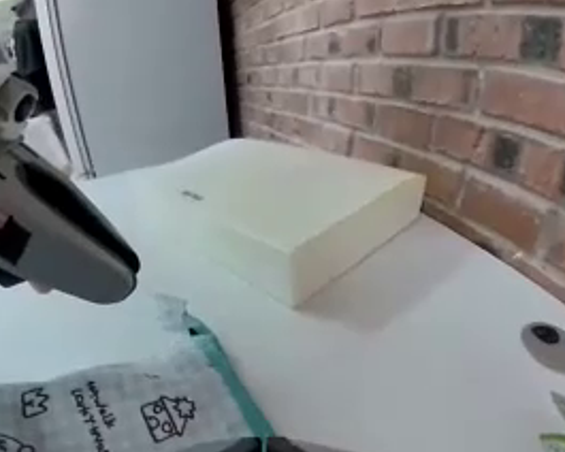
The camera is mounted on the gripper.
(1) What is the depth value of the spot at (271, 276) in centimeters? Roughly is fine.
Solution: 27
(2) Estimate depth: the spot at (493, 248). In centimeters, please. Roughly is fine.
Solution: 34
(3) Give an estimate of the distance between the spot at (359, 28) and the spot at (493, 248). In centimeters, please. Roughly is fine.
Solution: 39
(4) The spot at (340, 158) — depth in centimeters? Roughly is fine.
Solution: 43
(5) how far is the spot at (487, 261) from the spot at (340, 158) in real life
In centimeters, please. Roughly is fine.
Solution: 22
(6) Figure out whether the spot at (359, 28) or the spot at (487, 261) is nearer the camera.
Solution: spot at (487, 261)
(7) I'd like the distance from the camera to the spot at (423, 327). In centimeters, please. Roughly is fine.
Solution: 24
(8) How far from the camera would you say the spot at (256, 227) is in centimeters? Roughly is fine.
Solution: 28
